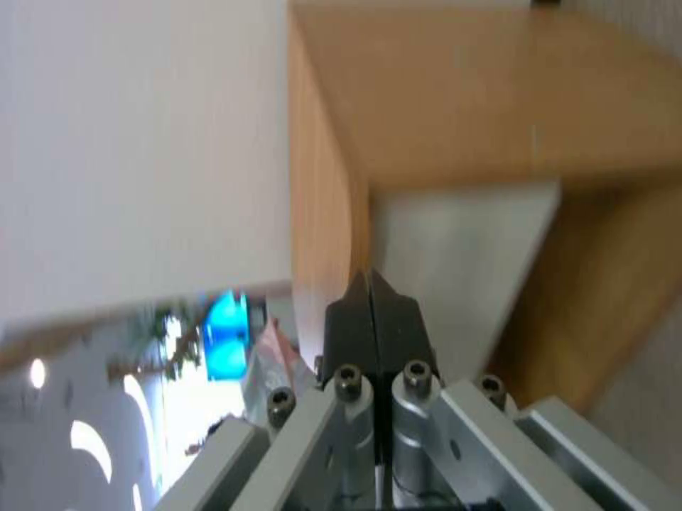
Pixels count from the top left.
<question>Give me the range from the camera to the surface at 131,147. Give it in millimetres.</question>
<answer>About 523 mm</answer>
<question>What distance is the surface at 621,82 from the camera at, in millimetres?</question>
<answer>About 356 mm</answer>
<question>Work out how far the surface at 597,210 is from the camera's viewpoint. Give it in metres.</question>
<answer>About 0.450 m</answer>
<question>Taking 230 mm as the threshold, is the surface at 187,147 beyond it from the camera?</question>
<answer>Yes</answer>
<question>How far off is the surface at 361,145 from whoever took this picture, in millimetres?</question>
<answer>About 236 mm</answer>
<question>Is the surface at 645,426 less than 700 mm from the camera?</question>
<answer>Yes</answer>
